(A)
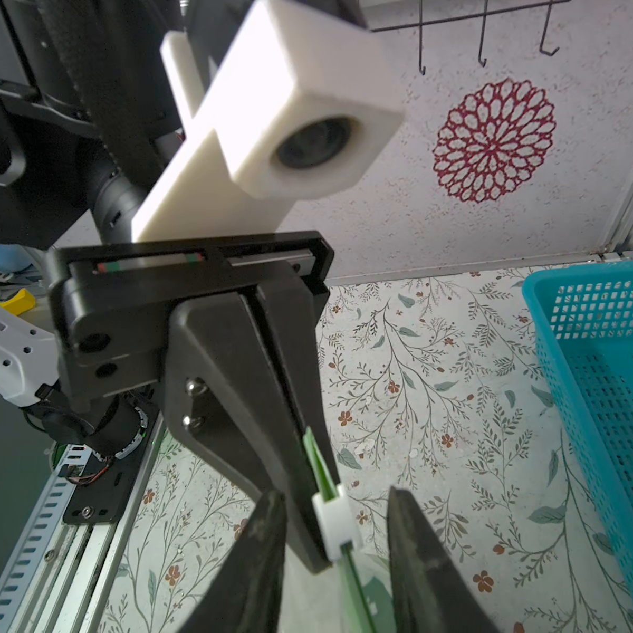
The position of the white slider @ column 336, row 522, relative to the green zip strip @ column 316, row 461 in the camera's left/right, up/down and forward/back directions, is 6 mm right, 13 mm down and 6 mm back.
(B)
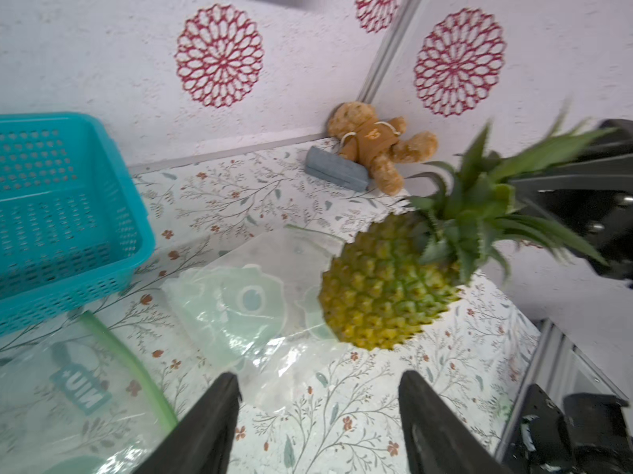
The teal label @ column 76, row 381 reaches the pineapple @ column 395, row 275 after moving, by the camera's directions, 344 mm right, 121 mm up and 61 mm back.
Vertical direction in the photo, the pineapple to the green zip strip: down.
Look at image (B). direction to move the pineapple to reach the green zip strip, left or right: left
